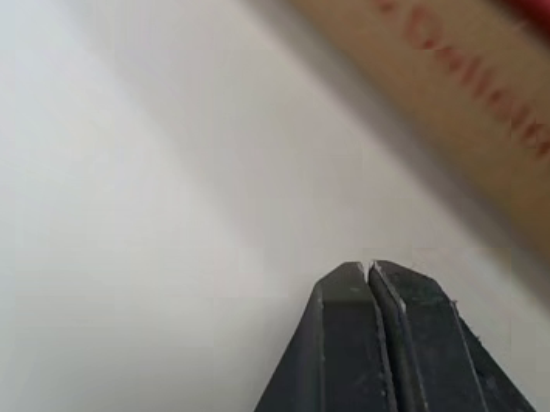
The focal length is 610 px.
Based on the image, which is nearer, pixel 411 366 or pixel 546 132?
pixel 411 366

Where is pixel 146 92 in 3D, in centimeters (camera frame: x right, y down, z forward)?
(-2.6, -2.3, 12.6)

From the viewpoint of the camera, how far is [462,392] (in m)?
0.061

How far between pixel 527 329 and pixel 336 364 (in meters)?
0.055

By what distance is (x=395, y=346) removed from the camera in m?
0.067

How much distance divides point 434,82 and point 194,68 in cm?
5.1

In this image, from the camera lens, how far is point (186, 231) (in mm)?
109

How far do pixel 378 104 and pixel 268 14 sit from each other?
1.42 inches

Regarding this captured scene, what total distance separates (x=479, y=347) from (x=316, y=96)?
73 mm

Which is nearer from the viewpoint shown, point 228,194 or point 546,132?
point 546,132

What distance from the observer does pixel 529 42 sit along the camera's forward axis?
0.084 meters

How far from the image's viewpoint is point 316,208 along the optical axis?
0.375 ft

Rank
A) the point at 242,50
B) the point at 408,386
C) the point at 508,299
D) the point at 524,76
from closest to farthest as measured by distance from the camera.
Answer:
the point at 408,386, the point at 524,76, the point at 508,299, the point at 242,50

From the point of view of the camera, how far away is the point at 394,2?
107 mm

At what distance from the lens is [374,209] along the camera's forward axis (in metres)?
0.116

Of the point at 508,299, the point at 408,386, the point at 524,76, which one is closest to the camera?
the point at 408,386

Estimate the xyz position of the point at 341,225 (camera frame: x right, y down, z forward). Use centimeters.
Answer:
(1.3, 0.4, 11.3)

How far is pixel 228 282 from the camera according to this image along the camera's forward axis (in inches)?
4.13

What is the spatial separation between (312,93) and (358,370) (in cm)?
7.7

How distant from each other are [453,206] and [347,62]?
0.039m

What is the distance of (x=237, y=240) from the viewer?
109mm

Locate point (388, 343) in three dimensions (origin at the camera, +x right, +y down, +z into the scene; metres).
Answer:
(0.013, 0.016, 0.069)

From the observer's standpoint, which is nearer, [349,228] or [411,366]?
[411,366]
